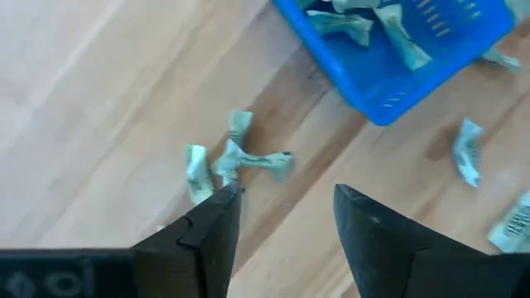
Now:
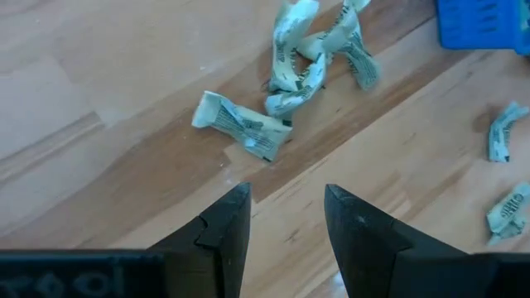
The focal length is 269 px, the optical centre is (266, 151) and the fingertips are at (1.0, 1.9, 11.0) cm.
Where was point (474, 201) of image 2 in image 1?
[464, 228]
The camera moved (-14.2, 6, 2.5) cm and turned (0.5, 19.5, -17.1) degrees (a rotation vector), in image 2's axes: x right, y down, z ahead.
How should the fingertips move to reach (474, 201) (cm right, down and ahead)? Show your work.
Match in image 1: (464, 228)
Lens distortion: small
Without the rotation = (464, 228) rotated by (-0.5, -19.5, 17.1) degrees = (324, 254)
Disparity in x = 324 − 474 = -150 px
Pixels from centre = 324 − 266 = 58 px
Depth = (focal length × move right − pixels from centre × move ahead) ÷ disparity = (269 × (-14.2) − 58 × 2.5) ÷ (-150) = (-3819.8 − 145) ÷ (-150) = -3964.8 ÷ (-150) = 26.4 cm
Right of the camera ≈ 20.6 cm
Down from the camera ≈ 5.0 cm
Offset = (right, down, depth) − fingertips = (20.6, 5.0, 26.4) − (1.0, 1.9, 11.0) = (19.6, 3.1, 15.4) cm
Is that point where the fingertips would close? no
